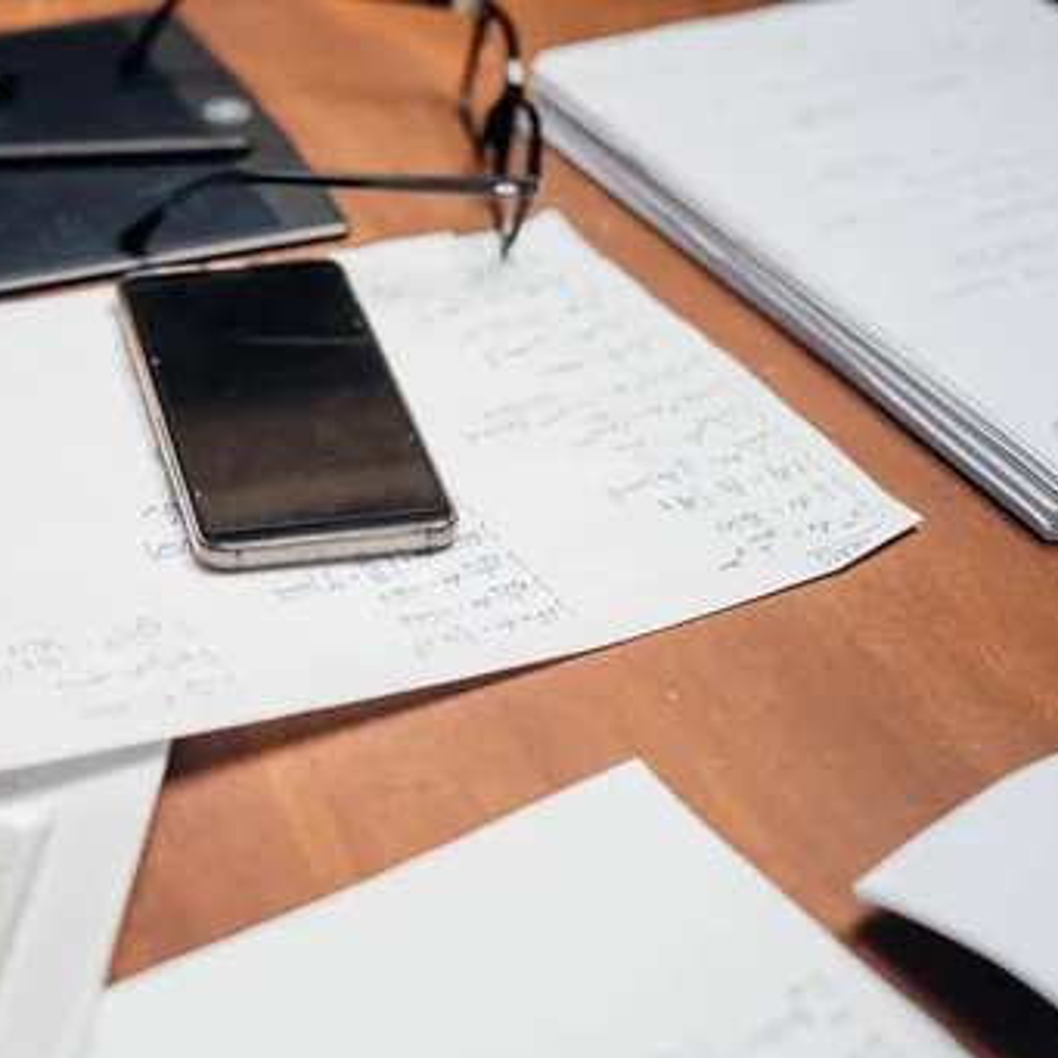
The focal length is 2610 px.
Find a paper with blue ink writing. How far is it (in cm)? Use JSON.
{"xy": [156, 643], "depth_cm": 62.5}
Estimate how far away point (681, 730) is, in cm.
62.7
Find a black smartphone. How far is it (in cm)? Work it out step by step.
Position in the image: (280, 417)
Endpoints: (162, 274), (392, 550)
Apparent size = sqrt((392 - 162)^2 + (550 - 274)^2) = 359 px
Real size ≈ 9.3 cm
Depth = focal length * real size / apparent size = 2610 * 9.3 / 359 = 67.6 cm
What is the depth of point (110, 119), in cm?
79.6
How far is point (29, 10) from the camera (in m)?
0.859
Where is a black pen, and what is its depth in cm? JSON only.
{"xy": [85, 150], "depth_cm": 77.6}
